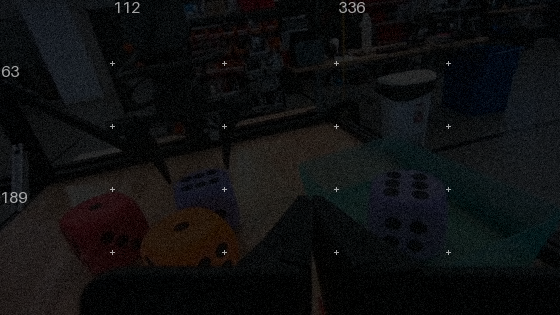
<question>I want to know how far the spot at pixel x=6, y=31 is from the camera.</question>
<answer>461 centimeters</answer>
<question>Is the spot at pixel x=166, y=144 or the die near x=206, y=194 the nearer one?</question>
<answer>the die near x=206, y=194</answer>
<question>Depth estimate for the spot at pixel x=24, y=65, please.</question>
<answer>484 centimeters</answer>
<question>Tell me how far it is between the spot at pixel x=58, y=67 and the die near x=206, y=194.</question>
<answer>611 centimeters</answer>
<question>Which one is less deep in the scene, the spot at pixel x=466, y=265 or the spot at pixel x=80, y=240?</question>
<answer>the spot at pixel x=466, y=265</answer>
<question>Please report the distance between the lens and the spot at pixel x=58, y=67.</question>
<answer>488 centimeters</answer>
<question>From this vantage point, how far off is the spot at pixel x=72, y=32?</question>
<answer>476 centimeters</answer>
